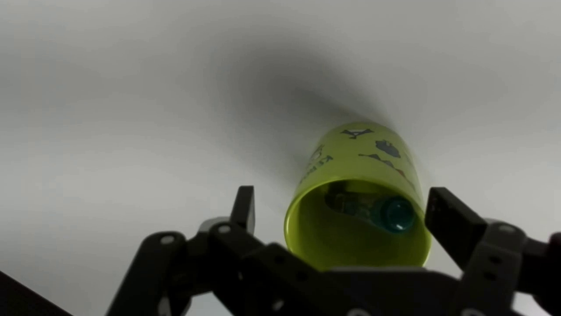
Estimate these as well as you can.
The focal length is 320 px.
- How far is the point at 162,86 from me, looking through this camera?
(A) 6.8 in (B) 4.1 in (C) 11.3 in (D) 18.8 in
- (C)
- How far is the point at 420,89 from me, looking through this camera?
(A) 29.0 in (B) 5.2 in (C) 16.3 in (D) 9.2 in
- (D)
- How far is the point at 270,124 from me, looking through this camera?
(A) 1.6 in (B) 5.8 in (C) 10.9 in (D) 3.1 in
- (C)
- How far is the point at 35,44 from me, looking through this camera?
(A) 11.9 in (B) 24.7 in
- (A)
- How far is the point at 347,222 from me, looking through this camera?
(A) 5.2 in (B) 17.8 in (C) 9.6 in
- (C)
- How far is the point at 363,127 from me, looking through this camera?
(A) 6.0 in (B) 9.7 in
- (B)
